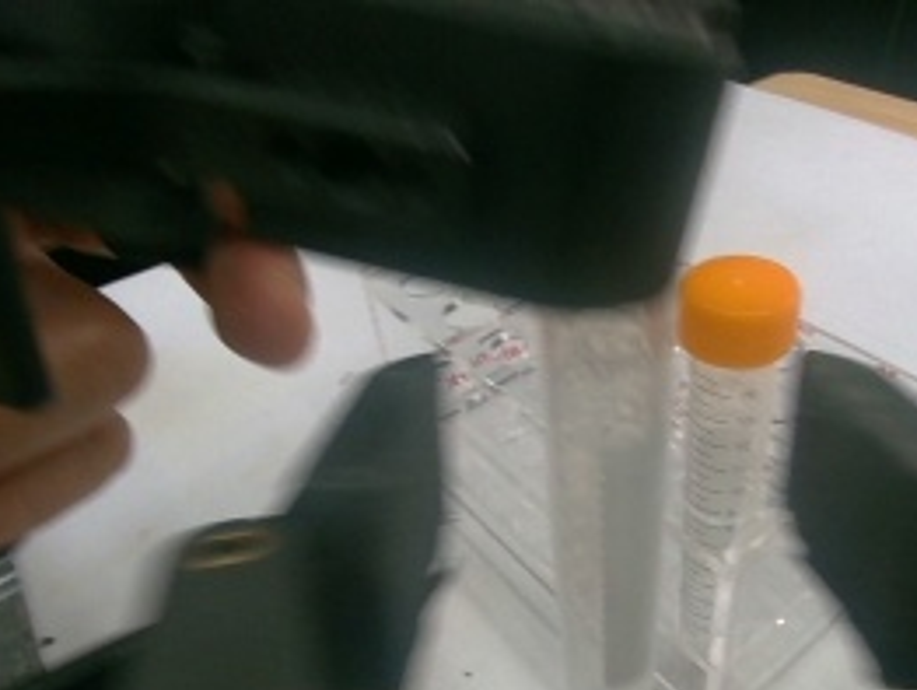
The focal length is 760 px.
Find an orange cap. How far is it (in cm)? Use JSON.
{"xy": [740, 288], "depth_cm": 13.0}
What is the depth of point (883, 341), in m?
0.312
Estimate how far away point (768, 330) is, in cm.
12.6
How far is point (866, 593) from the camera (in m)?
0.105
